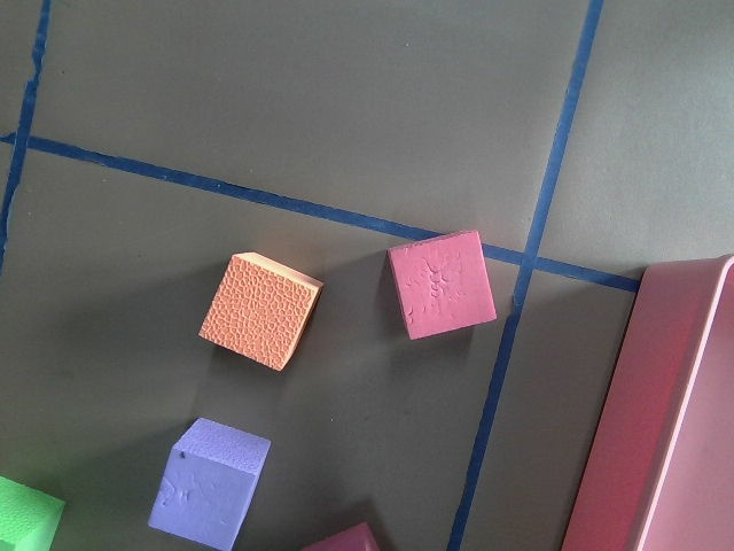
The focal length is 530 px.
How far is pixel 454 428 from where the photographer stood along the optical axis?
41.6 cm

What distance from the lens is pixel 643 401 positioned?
0.356m

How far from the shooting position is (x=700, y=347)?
31.0 centimetres

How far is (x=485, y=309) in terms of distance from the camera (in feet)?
1.156

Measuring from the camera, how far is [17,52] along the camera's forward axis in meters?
0.399

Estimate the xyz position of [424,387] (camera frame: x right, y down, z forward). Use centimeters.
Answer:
(4.4, 8.9, 41.4)

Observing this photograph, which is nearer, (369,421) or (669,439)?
(669,439)

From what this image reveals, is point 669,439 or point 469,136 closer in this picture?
point 669,439

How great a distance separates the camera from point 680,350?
32.8 cm

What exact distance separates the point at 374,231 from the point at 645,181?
0.209 meters

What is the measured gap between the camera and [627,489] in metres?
0.346

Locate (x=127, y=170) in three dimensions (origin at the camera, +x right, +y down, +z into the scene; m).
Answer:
(-0.183, -0.079, 0.404)

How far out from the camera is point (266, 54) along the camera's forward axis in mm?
398

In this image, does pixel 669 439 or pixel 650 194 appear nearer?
pixel 669 439

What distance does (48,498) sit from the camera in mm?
416

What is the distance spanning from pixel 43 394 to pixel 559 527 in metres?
0.421

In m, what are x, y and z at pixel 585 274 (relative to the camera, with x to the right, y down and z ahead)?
(0.167, 0.001, 0.408)

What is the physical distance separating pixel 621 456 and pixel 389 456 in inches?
6.60

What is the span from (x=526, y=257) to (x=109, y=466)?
366 millimetres

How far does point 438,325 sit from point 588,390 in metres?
0.151

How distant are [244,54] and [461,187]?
192 millimetres
